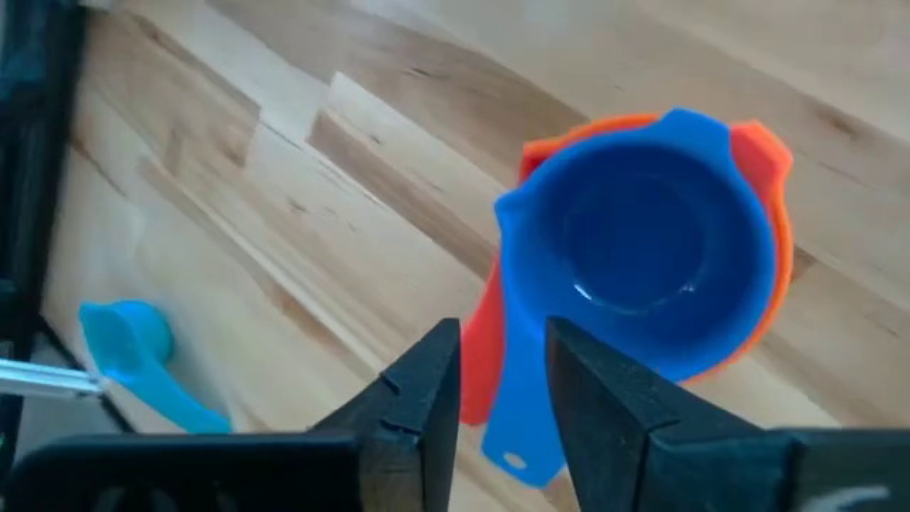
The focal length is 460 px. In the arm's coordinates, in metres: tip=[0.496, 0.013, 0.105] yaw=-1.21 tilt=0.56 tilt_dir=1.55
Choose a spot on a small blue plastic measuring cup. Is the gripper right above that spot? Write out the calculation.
Small blue plastic measuring cup: pixel (636, 228)
Spot straight below the gripper: (591, 279)
Offset right in the picture ≈ 0.015 m
Offset up in the picture ≈ 0.021 m
Picture right, in the arm's axes = (cos(yaw), sin(yaw)) = (cos(-1.21), sin(-1.21)) = (0.353, -0.936)
Picture up, in the arm's axes = (-sin(yaw), cos(yaw)) = (0.936, 0.353)
Move = offset right × picture right + offset up × picture up = 0.015 × (0.353, -0.936) + 0.021 × (0.936, 0.353) = (0.025, -0.007) m
Target = tip + move = (0.496, 0.013) + (0.025, -0.007) = (0.521, 0.006) m
Distance to move = √(0.025² + (-0.007)²) = 0.026 m
Lined up (within 0.02 m)? 0.026 ≥ 0.02, so no
